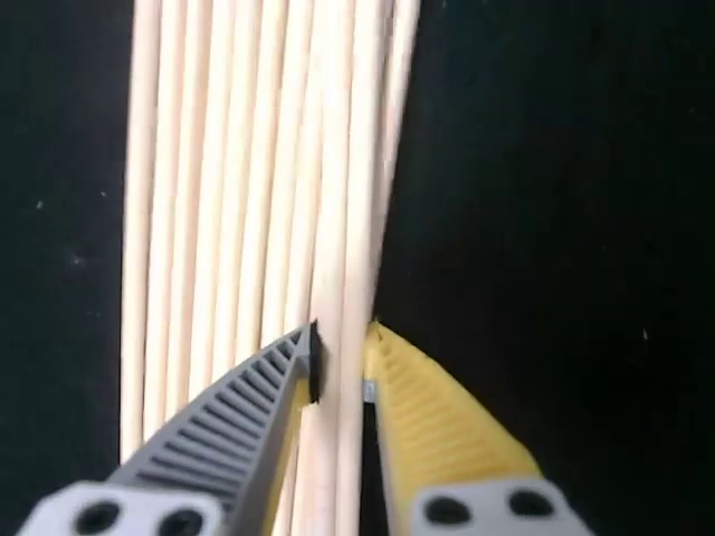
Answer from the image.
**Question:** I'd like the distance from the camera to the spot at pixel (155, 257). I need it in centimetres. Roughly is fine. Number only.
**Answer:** 12

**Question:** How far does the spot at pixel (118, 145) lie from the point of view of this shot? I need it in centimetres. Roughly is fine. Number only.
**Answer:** 12

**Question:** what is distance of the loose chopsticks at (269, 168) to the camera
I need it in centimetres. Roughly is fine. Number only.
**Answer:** 12

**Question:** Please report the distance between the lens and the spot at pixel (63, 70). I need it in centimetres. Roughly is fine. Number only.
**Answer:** 12

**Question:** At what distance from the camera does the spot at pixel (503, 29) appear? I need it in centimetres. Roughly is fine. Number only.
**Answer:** 11

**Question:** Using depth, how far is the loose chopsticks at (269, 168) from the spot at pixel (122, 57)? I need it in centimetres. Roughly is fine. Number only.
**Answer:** 4

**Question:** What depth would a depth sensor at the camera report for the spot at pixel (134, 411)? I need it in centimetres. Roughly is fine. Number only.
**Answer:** 13

